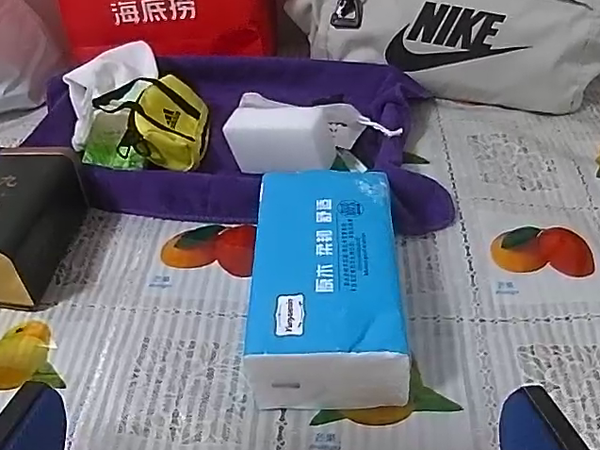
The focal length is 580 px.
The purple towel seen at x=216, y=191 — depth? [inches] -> About 17.4 inches.
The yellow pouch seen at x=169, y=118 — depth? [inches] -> About 20.0 inches.
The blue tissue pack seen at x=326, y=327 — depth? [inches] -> About 11.9 inches.
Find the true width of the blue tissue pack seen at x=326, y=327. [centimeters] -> About 8.4 centimeters.
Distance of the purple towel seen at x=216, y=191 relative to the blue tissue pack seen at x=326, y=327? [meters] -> About 0.177 meters.
